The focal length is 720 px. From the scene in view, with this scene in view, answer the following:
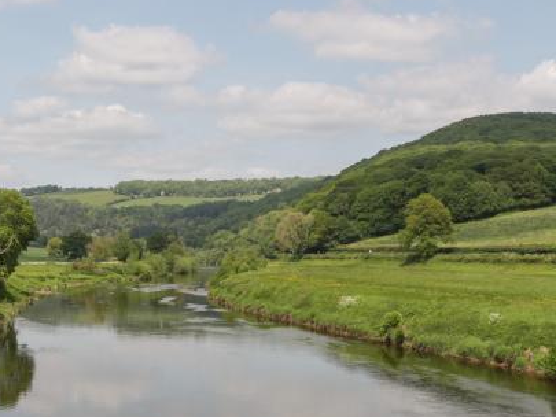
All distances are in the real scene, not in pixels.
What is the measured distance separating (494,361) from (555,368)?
6.20m

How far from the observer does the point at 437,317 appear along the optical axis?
66.6 meters

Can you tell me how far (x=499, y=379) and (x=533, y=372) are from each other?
2.76 metres

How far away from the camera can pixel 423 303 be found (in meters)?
71.5

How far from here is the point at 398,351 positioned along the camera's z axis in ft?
210

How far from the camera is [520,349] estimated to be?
54.9 metres

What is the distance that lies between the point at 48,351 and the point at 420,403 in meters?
34.6

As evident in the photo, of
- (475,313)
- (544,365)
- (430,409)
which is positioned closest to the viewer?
(430,409)

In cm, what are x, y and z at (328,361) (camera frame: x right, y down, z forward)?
(407, 1250, 5934)

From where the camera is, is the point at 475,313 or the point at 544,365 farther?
the point at 475,313

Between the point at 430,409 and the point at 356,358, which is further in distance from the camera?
the point at 356,358

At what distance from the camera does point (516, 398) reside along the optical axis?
4591 cm

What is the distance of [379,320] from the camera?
2842 inches

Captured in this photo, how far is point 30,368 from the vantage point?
55140 millimetres

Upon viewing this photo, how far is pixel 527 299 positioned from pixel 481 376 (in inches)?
600

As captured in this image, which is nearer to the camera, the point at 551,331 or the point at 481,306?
the point at 551,331

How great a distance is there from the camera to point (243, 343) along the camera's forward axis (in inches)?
2684

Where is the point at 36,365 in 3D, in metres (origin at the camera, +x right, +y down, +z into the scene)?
(-19.32, 12.58, 56.36)

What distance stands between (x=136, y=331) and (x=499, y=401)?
1704 inches

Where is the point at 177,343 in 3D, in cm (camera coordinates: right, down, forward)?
(-961, 1293, 6833)

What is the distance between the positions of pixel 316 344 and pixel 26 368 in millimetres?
26570

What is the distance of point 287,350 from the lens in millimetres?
64732

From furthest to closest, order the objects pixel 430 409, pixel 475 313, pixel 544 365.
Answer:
1. pixel 475 313
2. pixel 544 365
3. pixel 430 409
